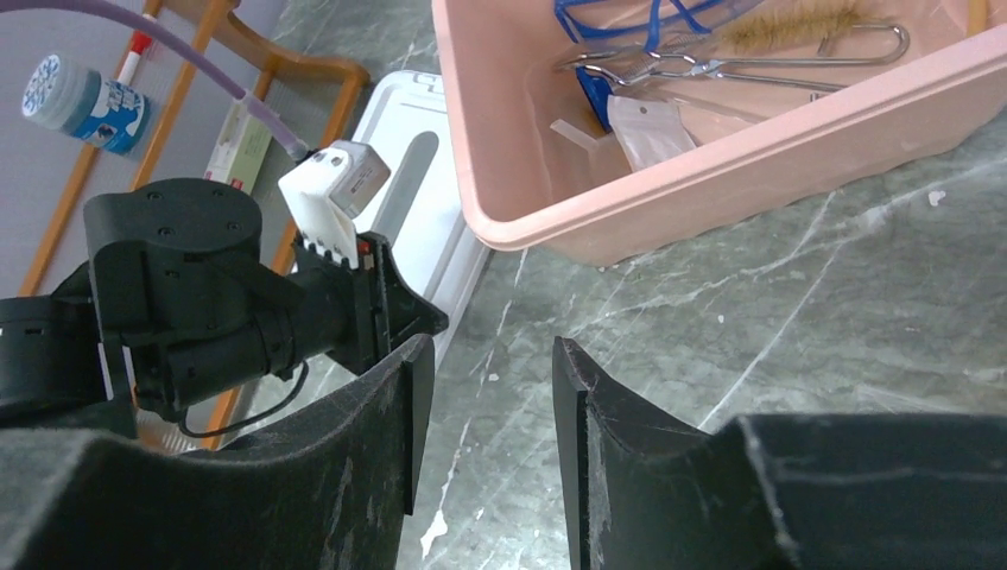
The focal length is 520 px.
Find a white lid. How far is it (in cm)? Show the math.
Position in the image: (54, 92)
Opposite edges: (39, 123), (70, 61)
Apparent size = √((70 - 39)² + (123 - 61)²) = 69 px
True size ≈ 5.9 cm
Depth = focal length × true size / apparent size = 520 × 5.9 / 69 = 44.5 cm
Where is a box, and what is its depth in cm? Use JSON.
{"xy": [515, 151], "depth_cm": 34.6}
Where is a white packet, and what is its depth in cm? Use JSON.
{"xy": [648, 130], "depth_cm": 37.7}
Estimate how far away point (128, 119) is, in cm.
46.8
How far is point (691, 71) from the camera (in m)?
0.379
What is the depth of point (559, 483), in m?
0.369
